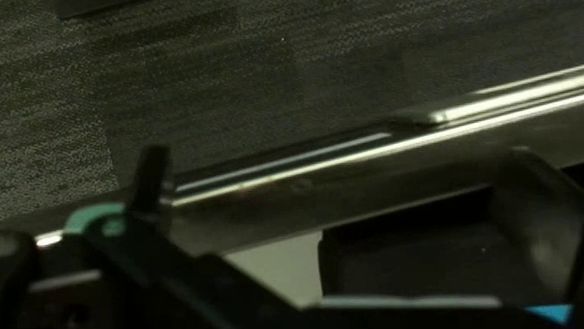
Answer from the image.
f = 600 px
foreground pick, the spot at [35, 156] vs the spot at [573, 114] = the spot at [573, 114]
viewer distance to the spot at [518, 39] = 110 cm
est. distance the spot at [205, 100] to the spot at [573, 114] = 92 cm
